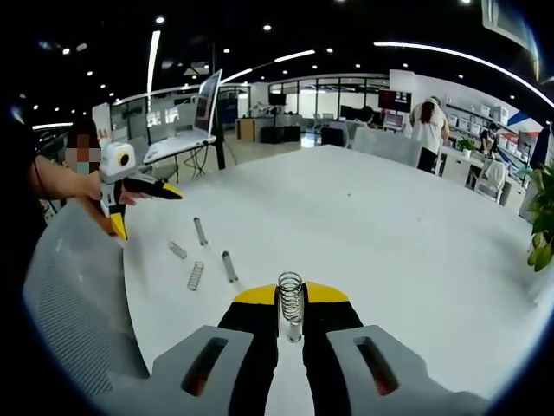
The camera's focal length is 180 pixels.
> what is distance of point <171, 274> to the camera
Approximately 0.26 meters.
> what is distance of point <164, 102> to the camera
Approximately 4.11 meters.
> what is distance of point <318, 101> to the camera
Approximately 5.38 meters.
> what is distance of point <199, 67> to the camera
Approximately 3.86 meters.
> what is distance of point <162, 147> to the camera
Approximately 0.56 meters.
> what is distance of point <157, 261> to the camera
Approximately 0.28 meters.
